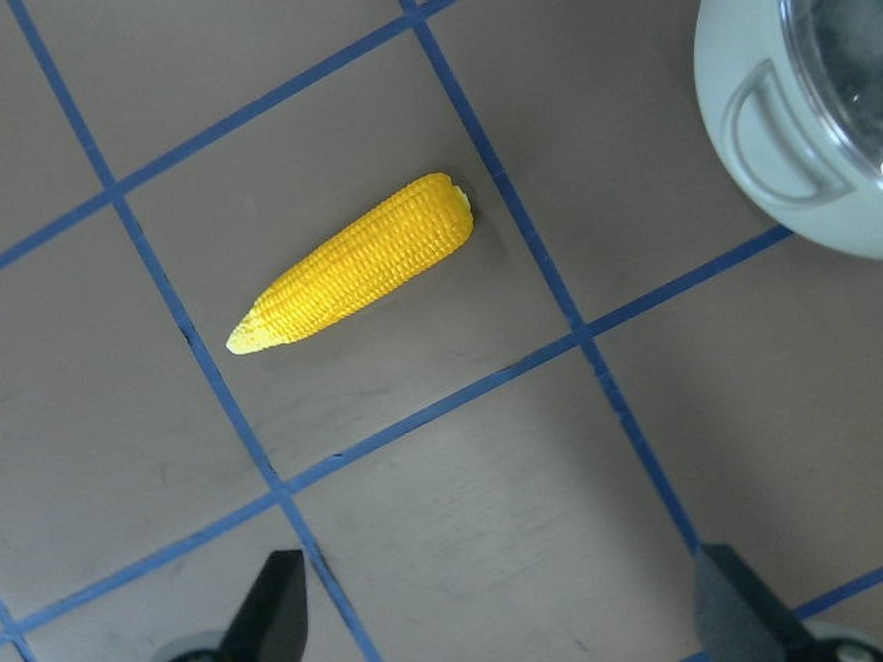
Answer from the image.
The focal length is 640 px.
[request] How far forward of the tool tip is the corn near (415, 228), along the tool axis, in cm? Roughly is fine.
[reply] 23
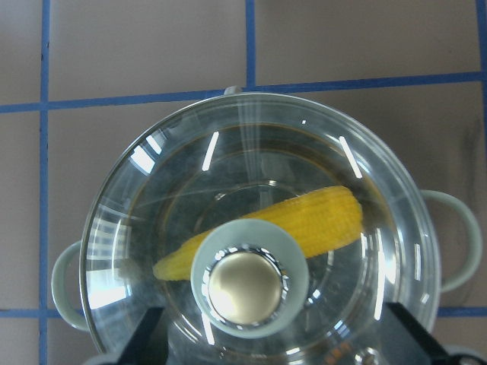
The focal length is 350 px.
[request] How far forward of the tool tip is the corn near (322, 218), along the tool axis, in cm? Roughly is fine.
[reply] 12
